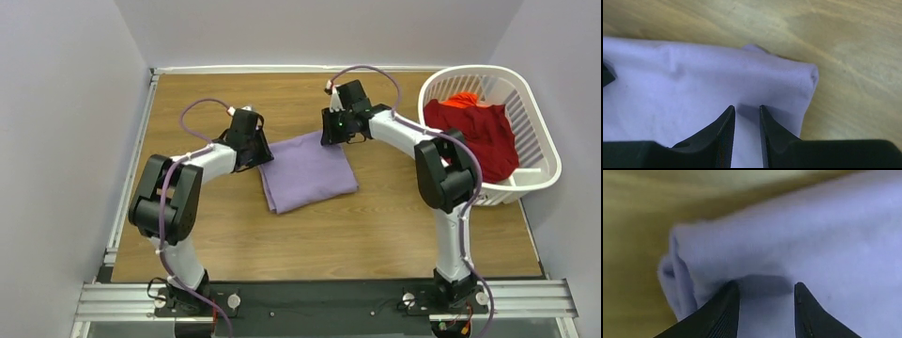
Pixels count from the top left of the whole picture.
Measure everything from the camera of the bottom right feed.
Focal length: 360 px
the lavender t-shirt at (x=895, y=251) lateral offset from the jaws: right: 2.5 inches
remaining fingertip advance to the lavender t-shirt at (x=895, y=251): 1.2 inches
